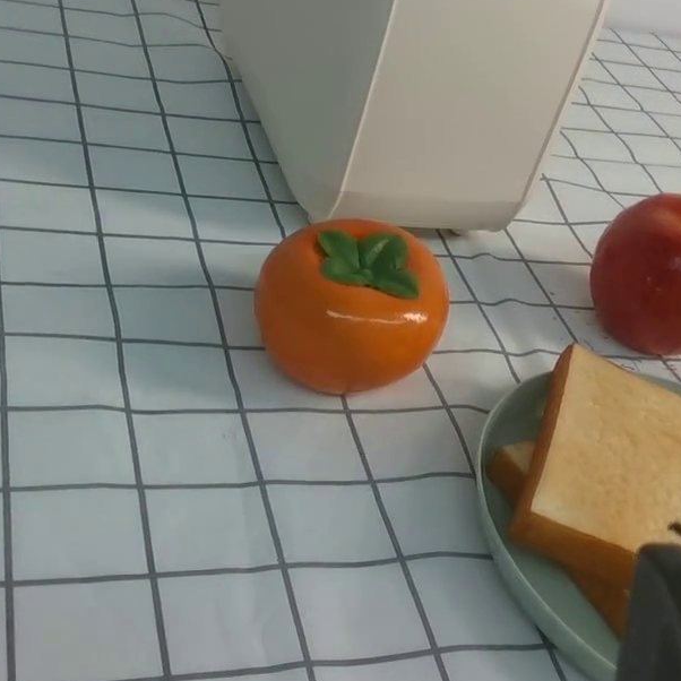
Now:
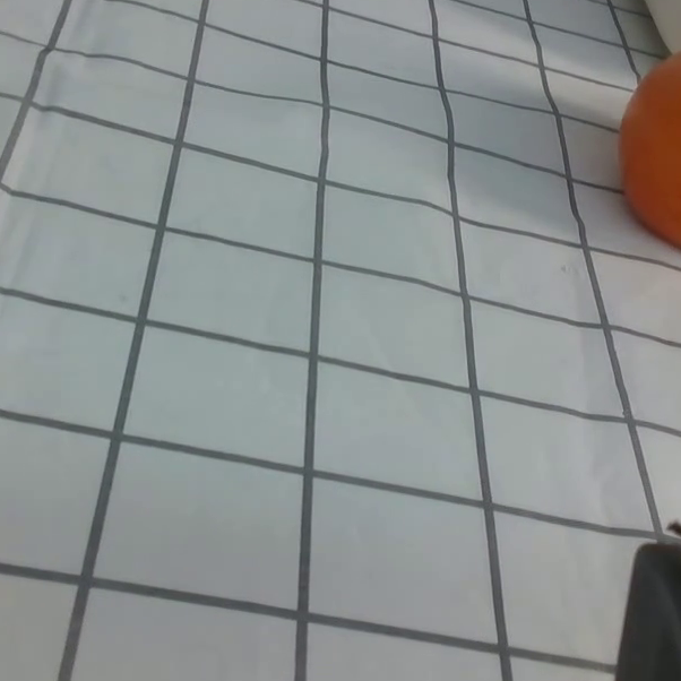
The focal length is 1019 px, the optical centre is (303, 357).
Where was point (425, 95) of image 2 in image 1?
[94, 296]
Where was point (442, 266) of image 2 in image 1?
[119, 463]
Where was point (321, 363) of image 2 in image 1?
[17, 588]
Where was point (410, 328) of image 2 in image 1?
[93, 532]
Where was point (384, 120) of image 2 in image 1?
[57, 332]
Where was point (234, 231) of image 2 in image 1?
out of view
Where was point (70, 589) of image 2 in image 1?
out of view
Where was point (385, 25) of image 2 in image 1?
[52, 231]
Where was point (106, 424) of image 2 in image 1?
out of view
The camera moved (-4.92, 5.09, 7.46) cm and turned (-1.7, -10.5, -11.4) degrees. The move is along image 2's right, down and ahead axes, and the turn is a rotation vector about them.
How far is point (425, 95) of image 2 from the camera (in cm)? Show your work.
In image 1: (94, 296)
Lens distortion: small
With the camera's turn undone = (94, 296) rotated by (1.7, 10.5, 11.4) degrees = (301, 246)
Parallax in y = 246 - 95 = 151 px
Pixels from centre = 246 - 357 = -111 px
Depth = (focal length * move down - pixels from centre * move ahead) / parallax = (1019 * 5.09 - (-111) * 7.46) / 151 = (5186.71 - (-828.06)) / 151 = 6014.77 / 151 = 39.8 cm
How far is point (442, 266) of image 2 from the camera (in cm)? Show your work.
In image 1: (119, 463)
Lens distortion: small
With the camera's turn undone = (119, 463) rotated by (1.7, 10.5, 11.4) degrees = (293, 412)
Parallax in x = 293 - 442 = -149 px
Pixels from centre = 293 - 303 = -10 px
Depth = (focal length * move right - pixels from centre * move ahead) / parallax = (1019 * (-4.92) - (-10) * 7.46) / (-149) = (-5013.48 - (-74.6)) / (-149) = -4938.88 / (-149) = 33.1 cm
